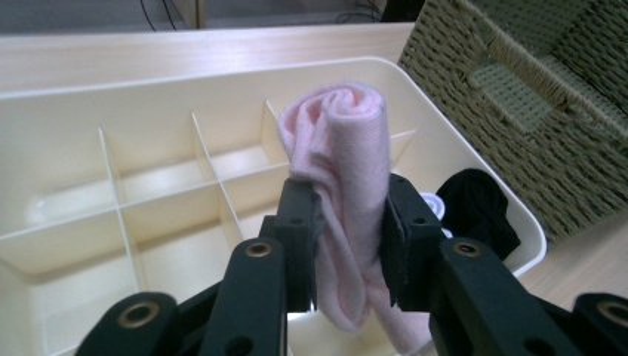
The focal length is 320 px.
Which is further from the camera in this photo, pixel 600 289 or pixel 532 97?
pixel 532 97

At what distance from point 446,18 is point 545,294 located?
27.3cm

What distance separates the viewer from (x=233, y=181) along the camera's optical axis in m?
0.208

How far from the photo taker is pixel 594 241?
32.4cm

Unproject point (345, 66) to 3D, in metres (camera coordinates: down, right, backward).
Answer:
(-0.093, 0.026, -0.266)

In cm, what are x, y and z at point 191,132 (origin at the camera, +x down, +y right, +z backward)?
(-3.4, -9.2, -24.1)

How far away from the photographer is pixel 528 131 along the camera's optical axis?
28.1 centimetres

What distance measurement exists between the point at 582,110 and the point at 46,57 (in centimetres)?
45.3

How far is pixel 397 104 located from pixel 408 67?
0.398 feet

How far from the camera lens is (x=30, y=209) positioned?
206 millimetres

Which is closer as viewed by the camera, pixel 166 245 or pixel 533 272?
pixel 166 245

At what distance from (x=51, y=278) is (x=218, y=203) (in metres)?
0.104

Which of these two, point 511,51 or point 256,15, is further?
point 256,15

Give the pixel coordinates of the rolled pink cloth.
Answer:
(344,169)

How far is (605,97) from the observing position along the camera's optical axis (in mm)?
518

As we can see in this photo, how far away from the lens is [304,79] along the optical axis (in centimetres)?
25.5

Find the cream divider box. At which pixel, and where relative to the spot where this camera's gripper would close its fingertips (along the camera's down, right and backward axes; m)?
[76, 97], offset (-0.054, -0.146, -0.068)

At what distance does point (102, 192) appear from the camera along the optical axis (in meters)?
0.225

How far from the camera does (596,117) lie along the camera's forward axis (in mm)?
235
